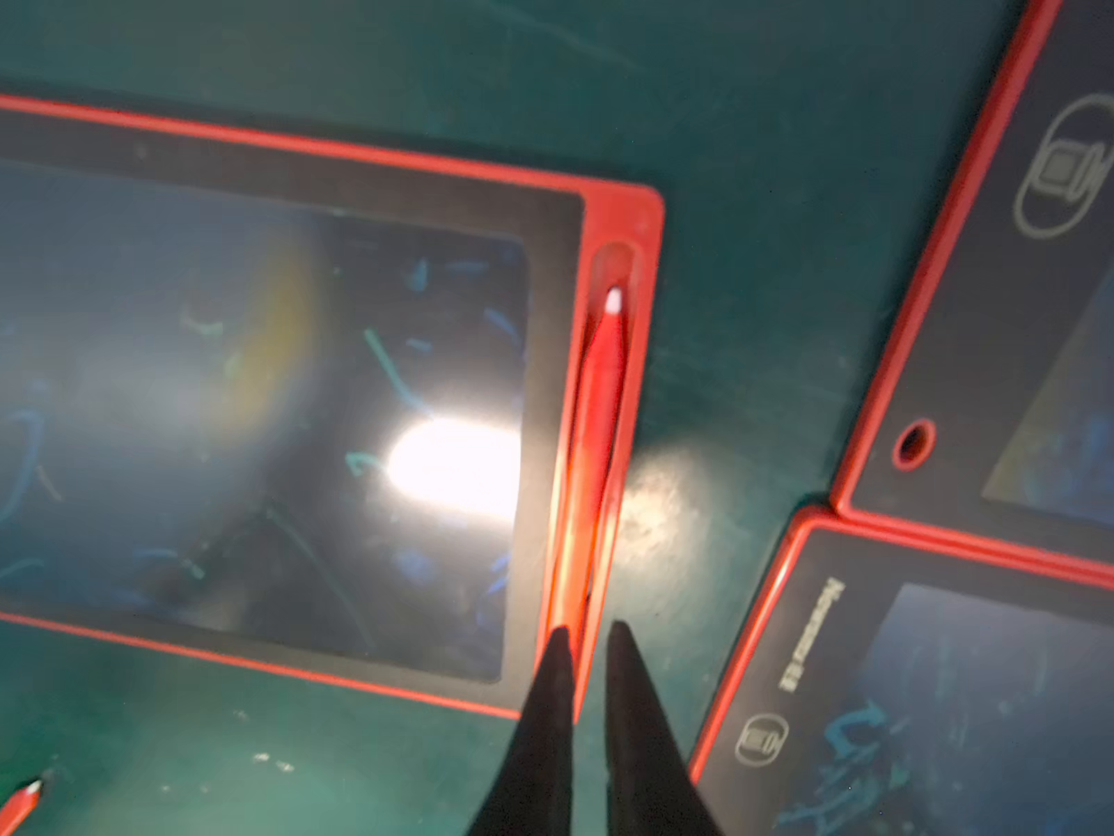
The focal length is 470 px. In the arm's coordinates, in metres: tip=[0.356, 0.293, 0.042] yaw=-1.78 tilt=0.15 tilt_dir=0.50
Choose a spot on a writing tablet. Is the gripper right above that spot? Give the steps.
Writing tablet: pixel (1054, 428)
Spot straight below the gripper: (609, 571)
Offset right in the image ~ 0.094 m
Offset up in the image ~ 0.040 m
Image right, in the arm's axes = (cos(yaw), sin(yaw)) = (cos(-1.78), sin(-1.78)) = (-0.208, -0.978)
Image up, in the arm's axes = (-sin(yaw), cos(yaw)) = (0.978, -0.208)
Move = offset right * image right + offset up * image up = 0.094 * (-0.208, -0.978) + 0.040 * (0.978, -0.208) = (0.020, -0.100) m
Target = tip + move = (0.356, 0.293) + (0.020, -0.100) = (0.376, 0.193) m
Distance to move = sqrt(0.020**2 + (-0.100)**2) = 0.102 m
Lined up (within 0.02 m)? 0.102 >= 0.02, so no
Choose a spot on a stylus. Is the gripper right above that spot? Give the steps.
Stylus: pixel (603, 358)
Spot straight below the gripper: (609, 571)
Offset right in the image ~ -0.002 m
Offset up in the image ~ 0.054 m
Image right, in the arm's axes = (cos(yaw), sin(yaw)) = (cos(-1.78), sin(-1.78)) = (-0.208, -0.978)
Image up, in the arm's axes = (-sin(yaw), cos(yaw)) = (0.978, -0.208)
Move = offset right * image right + offset up * image up = -0.002 * (-0.208, -0.978) + 0.054 * (0.978, -0.208) = (0.053, -0.009) m
Target = tip + move = (0.356, 0.293) + (0.053, -0.009) = (0.409, 0.284) m
Distance to move = sqrt(0.053**2 + (-0.009)**2) = 0.054 m
Lined up (within 0.02 m)? 0.054 >= 0.02, so no
